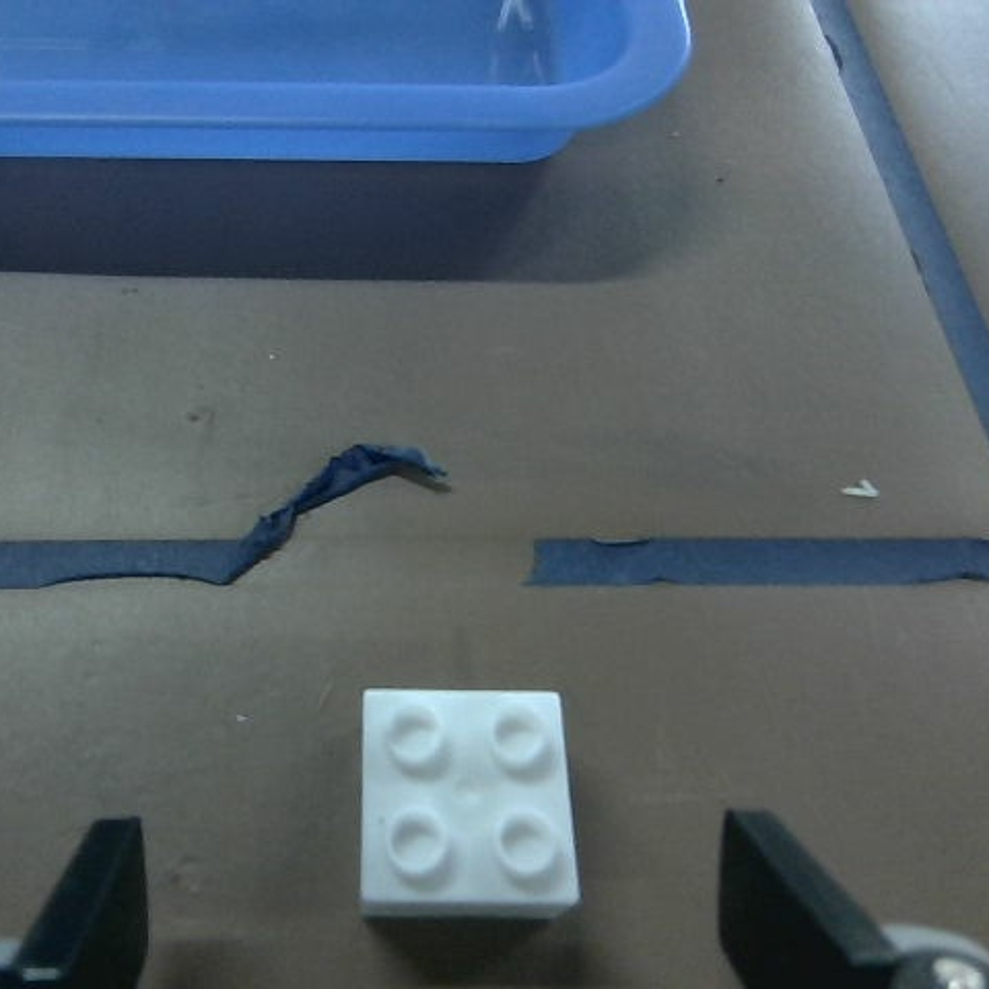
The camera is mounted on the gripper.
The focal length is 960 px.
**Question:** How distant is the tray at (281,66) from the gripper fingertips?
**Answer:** 20.4cm

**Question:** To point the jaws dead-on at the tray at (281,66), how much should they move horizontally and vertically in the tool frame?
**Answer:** 3.3cm left / 16.2cm up

